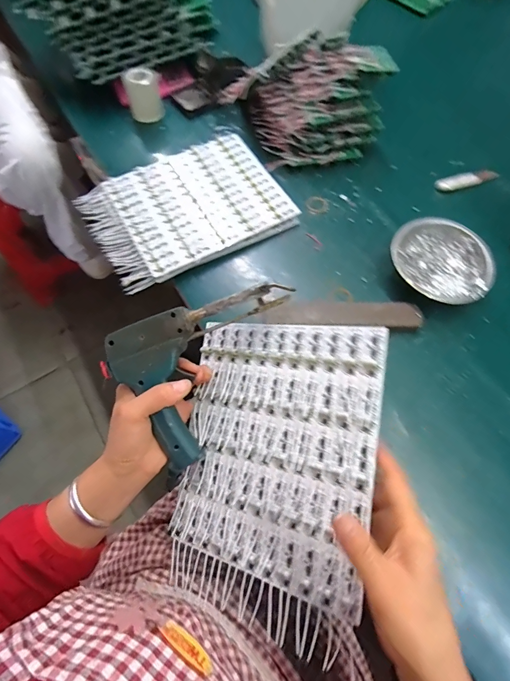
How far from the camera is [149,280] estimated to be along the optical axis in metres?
0.481

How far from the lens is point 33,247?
1501mm

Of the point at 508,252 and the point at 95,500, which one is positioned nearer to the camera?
the point at 95,500

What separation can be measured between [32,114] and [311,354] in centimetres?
87.3

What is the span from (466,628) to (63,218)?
1.068 meters

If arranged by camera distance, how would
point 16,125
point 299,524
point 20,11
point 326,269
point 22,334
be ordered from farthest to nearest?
1. point 22,334
2. point 16,125
3. point 20,11
4. point 326,269
5. point 299,524

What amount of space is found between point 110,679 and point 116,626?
0.032m

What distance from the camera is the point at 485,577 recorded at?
34.9 centimetres

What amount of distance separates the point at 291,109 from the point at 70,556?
638 mm

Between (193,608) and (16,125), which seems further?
(16,125)

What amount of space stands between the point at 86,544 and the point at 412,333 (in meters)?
0.443

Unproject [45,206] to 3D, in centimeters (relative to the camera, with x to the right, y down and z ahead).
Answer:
(-51.1, -32.7, 86.5)

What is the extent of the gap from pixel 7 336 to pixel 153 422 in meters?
1.148

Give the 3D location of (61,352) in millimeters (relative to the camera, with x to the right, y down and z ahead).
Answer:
(-676, 41, 1237)

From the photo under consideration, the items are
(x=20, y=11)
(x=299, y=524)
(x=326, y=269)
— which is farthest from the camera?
(x=20, y=11)

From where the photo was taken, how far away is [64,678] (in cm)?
19.4

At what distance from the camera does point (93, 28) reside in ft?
1.980

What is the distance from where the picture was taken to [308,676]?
34.7 cm

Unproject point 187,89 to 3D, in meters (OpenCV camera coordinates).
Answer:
(-0.124, -0.459, 0.650)

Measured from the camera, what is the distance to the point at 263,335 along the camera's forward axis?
363 mm

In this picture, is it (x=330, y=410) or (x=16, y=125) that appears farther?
(x=16, y=125)

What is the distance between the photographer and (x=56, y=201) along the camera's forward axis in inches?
32.99

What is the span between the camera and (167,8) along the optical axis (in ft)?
2.007
